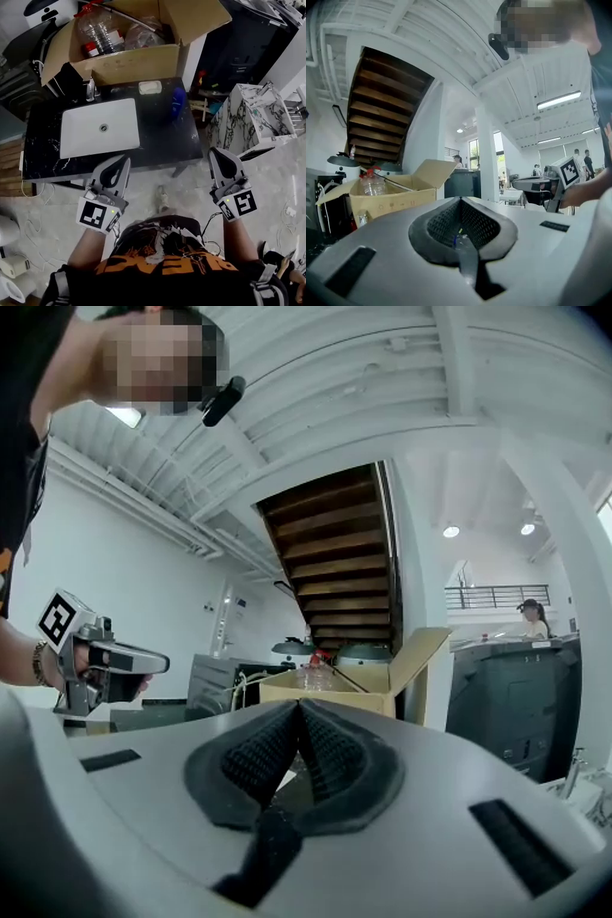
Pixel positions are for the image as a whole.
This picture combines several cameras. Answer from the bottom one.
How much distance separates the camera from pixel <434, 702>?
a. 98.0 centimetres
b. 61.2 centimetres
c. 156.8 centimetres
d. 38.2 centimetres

b

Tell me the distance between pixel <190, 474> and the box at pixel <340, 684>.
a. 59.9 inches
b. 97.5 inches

b

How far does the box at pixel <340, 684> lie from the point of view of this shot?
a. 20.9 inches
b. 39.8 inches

b

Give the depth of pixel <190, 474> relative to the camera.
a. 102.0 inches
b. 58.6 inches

b

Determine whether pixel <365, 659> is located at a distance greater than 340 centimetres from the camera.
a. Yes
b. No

b

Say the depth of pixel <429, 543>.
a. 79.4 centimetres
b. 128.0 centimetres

a

